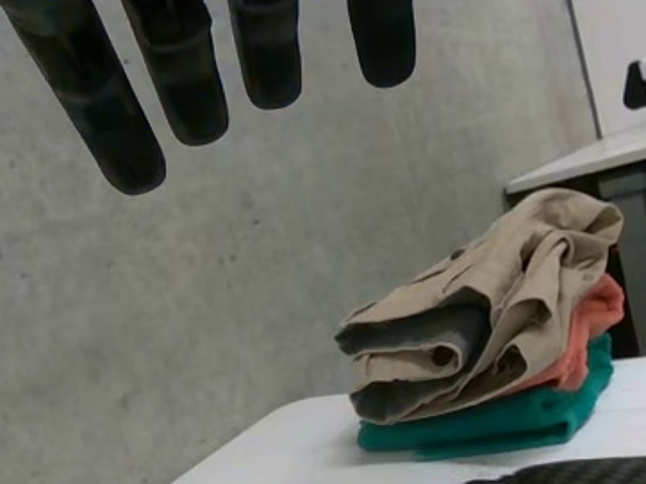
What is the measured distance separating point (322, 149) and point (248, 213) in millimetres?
227

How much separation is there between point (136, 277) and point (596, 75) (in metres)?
2.12

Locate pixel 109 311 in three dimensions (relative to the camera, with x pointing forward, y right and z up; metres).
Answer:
(0.771, -0.226, -0.076)

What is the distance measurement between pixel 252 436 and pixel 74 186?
1.139 ft

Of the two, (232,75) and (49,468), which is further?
(232,75)

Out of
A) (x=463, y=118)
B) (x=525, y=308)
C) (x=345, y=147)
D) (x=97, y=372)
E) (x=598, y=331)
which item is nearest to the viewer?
(x=525, y=308)

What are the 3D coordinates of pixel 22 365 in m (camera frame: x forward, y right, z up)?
(0.681, -0.282, -0.117)

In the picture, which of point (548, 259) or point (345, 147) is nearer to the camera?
point (548, 259)

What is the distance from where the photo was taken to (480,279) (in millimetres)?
512

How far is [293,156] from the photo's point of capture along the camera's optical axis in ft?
3.57

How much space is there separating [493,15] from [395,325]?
1.55 meters

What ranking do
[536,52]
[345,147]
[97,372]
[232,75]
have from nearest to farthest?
1. [97,372]
2. [232,75]
3. [345,147]
4. [536,52]

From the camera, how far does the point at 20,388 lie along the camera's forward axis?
26.55 inches

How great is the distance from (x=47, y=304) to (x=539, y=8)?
2.01 m

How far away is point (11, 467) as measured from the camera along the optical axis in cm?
65.0

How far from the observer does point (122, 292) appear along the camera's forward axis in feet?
2.59

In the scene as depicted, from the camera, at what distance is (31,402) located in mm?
680

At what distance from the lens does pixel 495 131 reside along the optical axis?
178.4 centimetres

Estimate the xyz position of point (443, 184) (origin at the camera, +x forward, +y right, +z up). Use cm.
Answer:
(147.8, 25.5, 11.9)

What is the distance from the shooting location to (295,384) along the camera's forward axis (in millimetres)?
982

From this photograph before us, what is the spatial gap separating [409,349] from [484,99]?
1.31 meters

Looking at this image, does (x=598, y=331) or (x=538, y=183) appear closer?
(x=598, y=331)

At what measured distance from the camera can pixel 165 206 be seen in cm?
86.5
